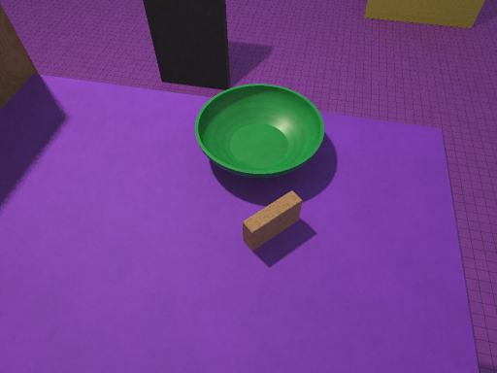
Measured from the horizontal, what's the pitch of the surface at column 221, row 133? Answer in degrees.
Roughly 29 degrees
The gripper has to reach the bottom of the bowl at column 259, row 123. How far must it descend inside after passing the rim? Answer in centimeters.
Roughly 4.3 cm
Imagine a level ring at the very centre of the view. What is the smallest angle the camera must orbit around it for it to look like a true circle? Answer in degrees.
Roughly 37 degrees
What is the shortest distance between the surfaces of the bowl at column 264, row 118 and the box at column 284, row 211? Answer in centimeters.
Roughly 3.3 cm
